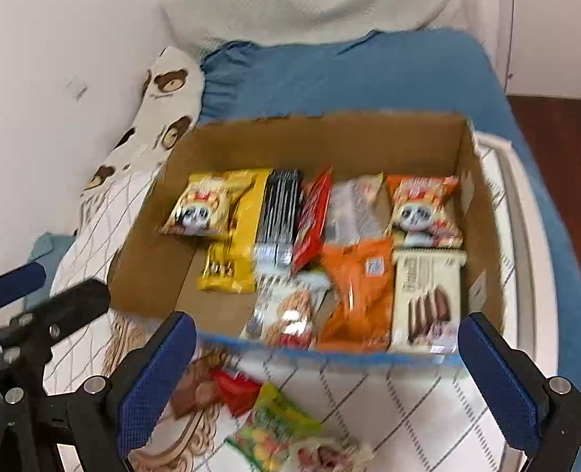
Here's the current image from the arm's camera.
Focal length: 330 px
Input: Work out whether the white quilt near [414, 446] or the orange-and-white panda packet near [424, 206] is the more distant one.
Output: orange-and-white panda packet
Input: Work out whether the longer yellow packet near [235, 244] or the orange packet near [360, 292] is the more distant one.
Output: longer yellow packet
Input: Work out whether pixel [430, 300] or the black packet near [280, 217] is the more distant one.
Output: black packet near [280, 217]
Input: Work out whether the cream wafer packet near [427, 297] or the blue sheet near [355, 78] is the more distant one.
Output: blue sheet
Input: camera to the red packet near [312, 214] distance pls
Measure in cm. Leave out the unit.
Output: 36.9
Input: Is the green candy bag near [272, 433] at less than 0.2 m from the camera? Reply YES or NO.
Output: NO
